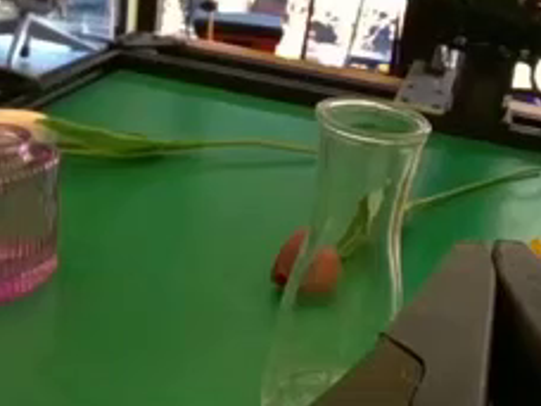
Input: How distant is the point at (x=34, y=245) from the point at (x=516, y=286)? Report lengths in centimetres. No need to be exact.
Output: 37
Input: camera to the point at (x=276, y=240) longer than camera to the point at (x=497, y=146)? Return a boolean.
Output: False
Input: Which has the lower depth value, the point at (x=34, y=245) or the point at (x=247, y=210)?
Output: point at (x=34, y=245)
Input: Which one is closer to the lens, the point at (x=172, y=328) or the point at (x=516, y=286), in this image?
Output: point at (x=516, y=286)
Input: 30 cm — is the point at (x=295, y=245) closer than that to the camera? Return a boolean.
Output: False
